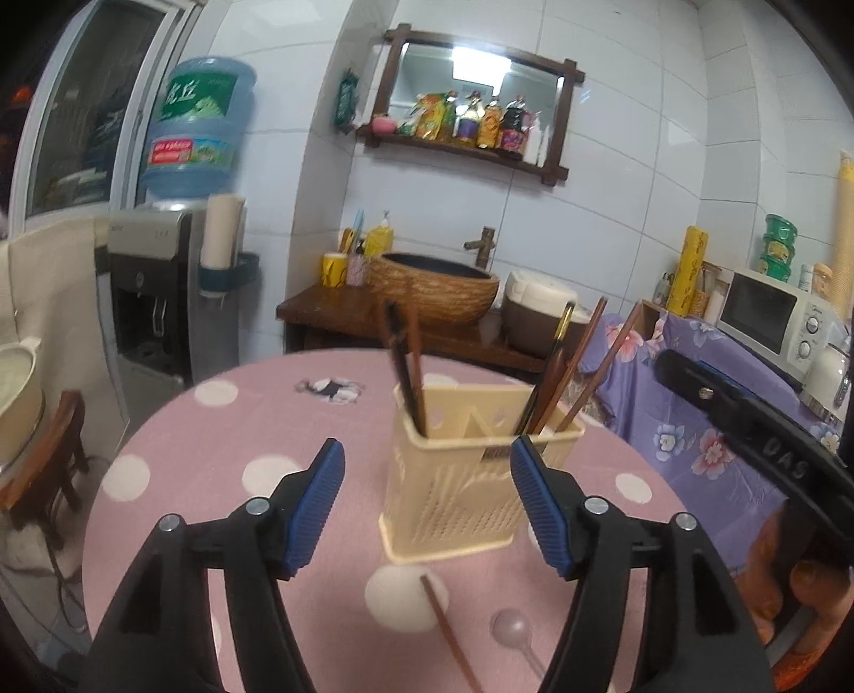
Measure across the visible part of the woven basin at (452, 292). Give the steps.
True span: about 35.0 cm
Edges: (368, 275), (492, 302)
Span in pixels = sqrt((492 - 368)^2 + (302 - 275)^2) = 127 px
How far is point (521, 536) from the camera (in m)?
0.31
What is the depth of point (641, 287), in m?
1.17
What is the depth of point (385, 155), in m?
1.04
